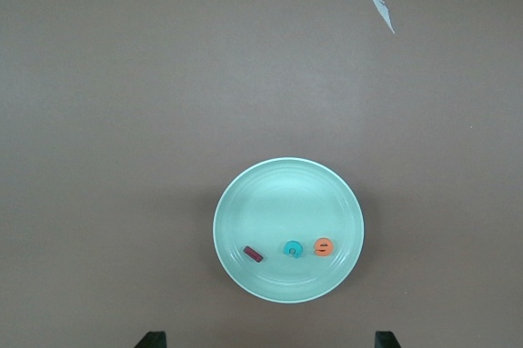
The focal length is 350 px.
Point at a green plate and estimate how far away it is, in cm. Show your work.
Position in the image: (284, 201)
Edges: (236, 178), (340, 282)
Span in the image = √((340 - 236)² + (282 - 178)²) = 147 px
Physical span ≈ 19.5 cm
Depth = focal length × physical span / span in the image = 350 × 19.5 / 147 = 46.4 cm
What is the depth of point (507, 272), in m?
0.50
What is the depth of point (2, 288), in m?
0.50
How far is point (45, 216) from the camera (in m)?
0.48
